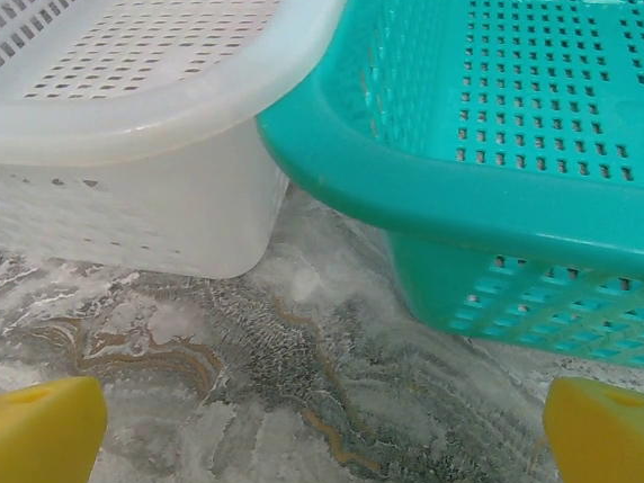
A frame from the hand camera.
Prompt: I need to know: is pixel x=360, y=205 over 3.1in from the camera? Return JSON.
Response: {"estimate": false}

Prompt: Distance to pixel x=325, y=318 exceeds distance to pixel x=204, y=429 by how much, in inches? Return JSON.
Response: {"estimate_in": 0.9}

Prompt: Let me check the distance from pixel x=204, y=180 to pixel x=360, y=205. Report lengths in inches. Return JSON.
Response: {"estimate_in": 2.3}

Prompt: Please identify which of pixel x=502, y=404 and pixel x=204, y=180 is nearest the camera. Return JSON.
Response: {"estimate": "pixel x=204, y=180"}

